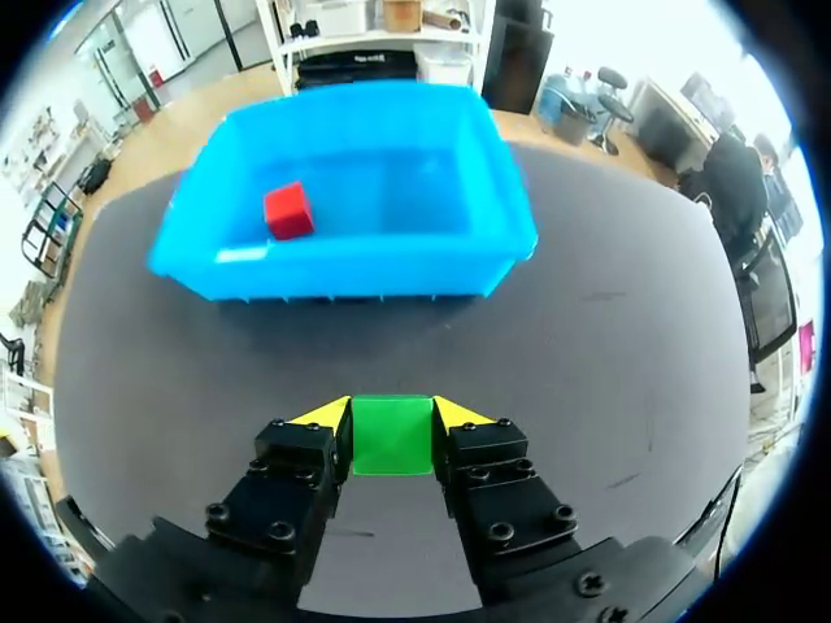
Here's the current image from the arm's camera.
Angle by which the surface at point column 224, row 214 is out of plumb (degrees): 3 deg
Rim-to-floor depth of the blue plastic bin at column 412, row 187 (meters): 0.070 m
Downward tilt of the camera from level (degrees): 72 deg
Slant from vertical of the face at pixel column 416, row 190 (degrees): 89 deg
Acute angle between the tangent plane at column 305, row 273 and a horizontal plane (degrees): 84 deg
